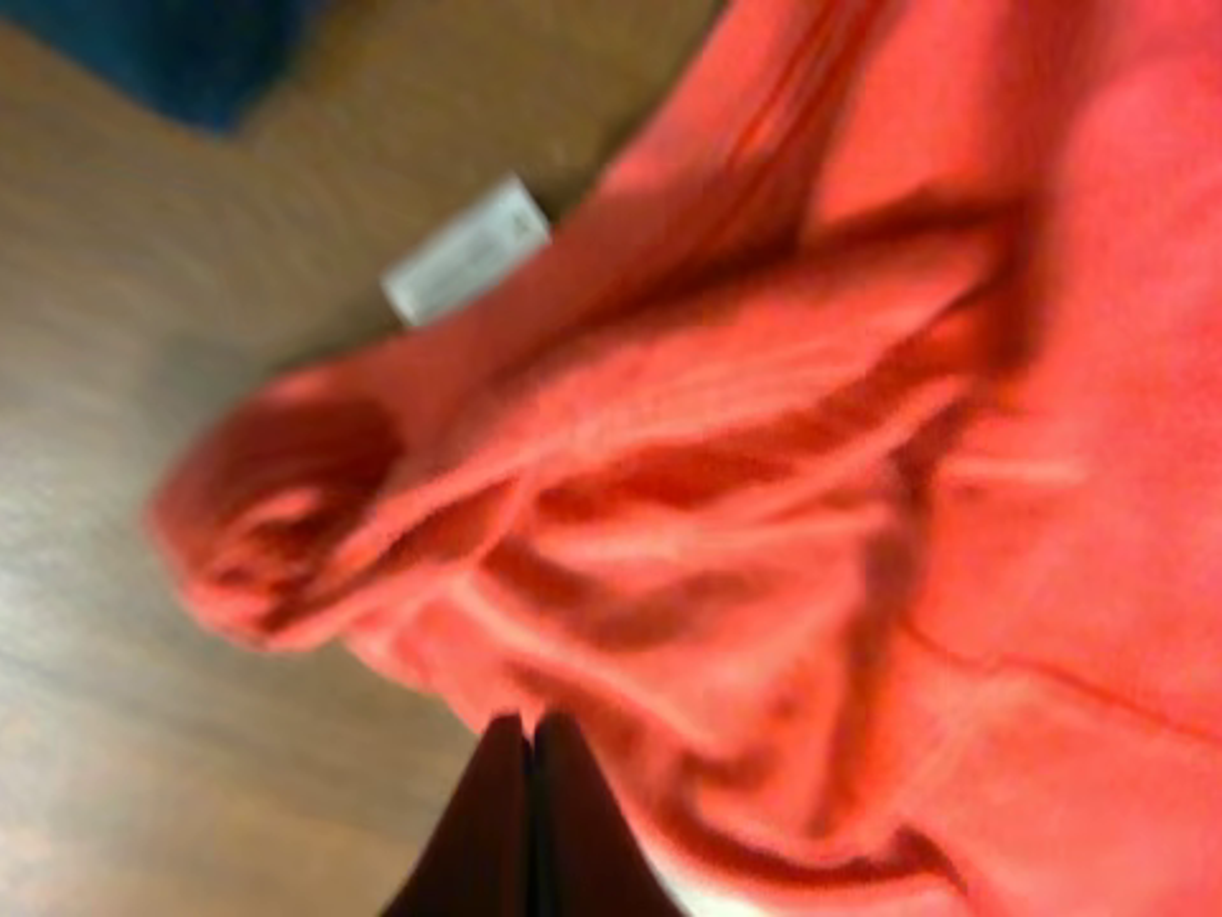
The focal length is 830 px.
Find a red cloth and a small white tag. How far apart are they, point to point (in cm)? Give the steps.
Red cloth: pixel (849, 487), depth ≈ 16.4 cm
Small white tag: pixel (497, 233), depth ≈ 15.6 cm
Offset across the image ≈ 8.4 cm
Depth offset = 16.4 - 15.6 = 0.8 cm
Total distance = √(offset across the image² + depth offset²) = √(8.4² + 0.8²) = 8.4 cm
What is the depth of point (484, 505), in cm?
15.8
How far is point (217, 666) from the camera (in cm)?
20.1
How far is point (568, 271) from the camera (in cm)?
15.5
